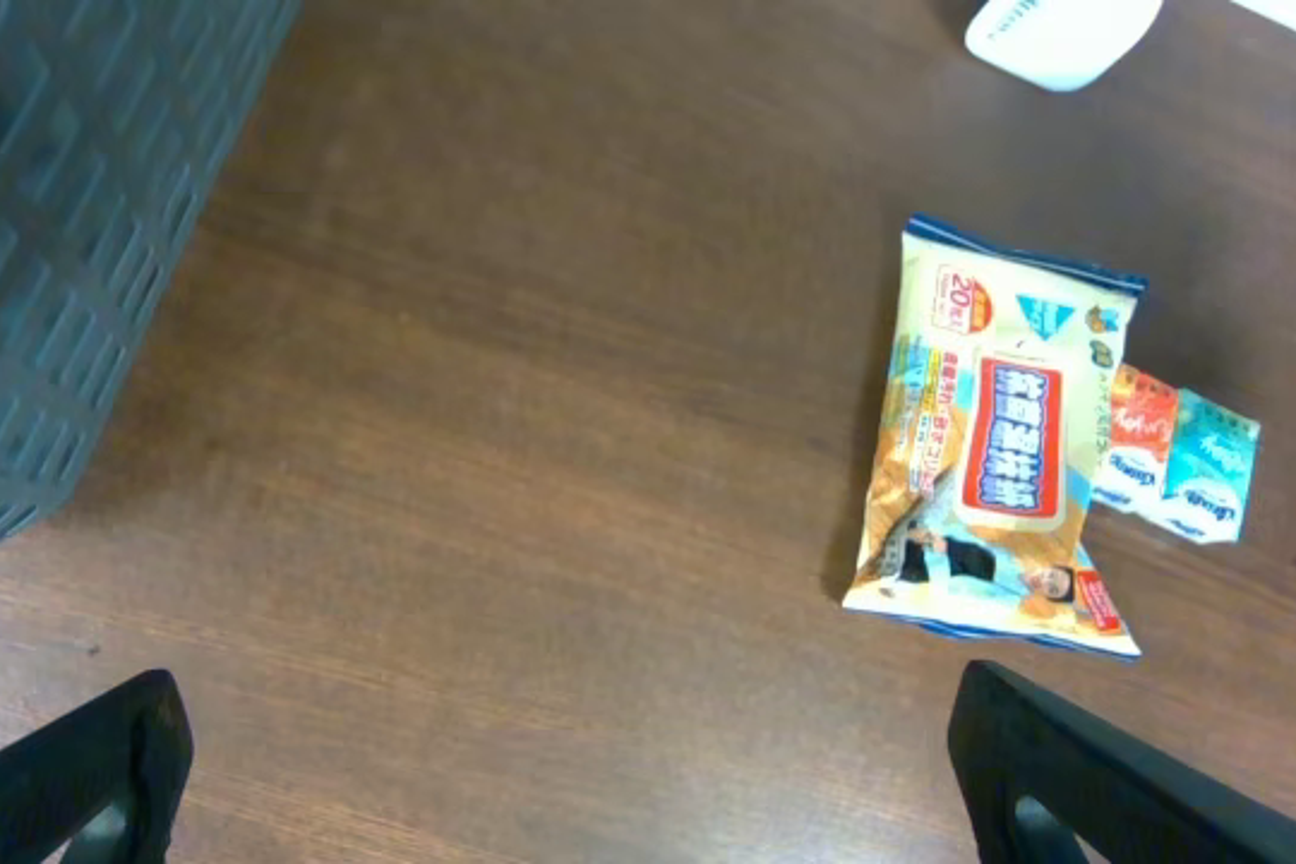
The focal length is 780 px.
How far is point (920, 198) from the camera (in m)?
0.460
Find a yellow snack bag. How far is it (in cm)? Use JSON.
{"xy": [975, 567], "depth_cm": 38.1}
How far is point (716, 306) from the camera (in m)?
0.417
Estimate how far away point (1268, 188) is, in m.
0.520
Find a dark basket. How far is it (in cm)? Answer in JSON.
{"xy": [27, 121], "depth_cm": 18.7}
